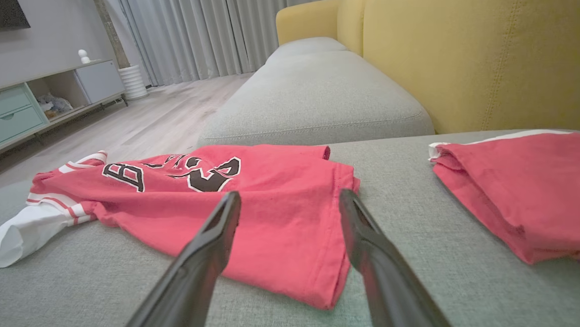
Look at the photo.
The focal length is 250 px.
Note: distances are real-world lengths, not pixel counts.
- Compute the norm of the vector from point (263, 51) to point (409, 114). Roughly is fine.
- About 319 centimeters apart.
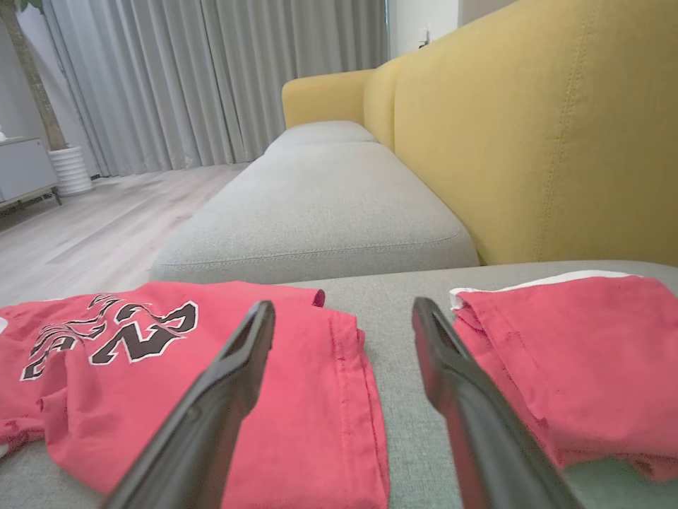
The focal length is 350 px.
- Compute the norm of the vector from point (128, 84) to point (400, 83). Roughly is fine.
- About 299 centimeters apart.
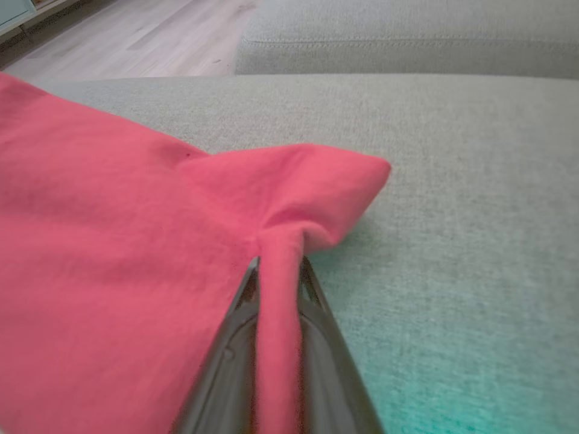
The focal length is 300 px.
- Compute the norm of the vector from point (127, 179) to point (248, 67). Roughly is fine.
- About 38 centimeters apart.
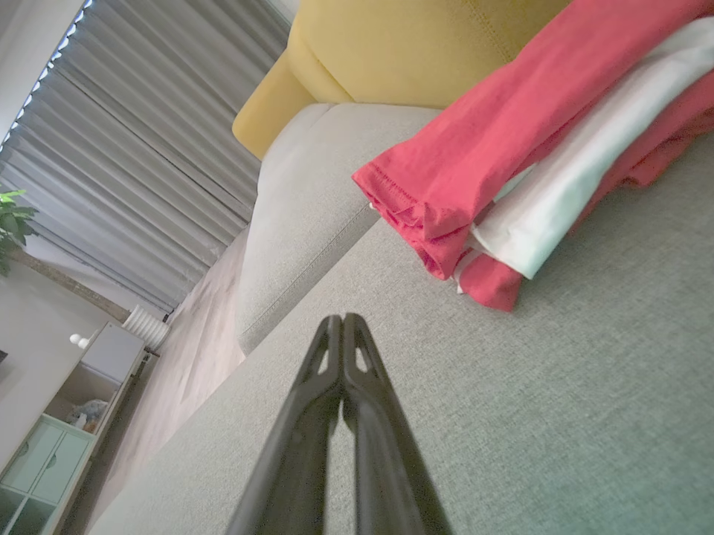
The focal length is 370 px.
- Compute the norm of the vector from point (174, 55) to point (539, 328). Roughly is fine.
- About 371 centimeters apart.
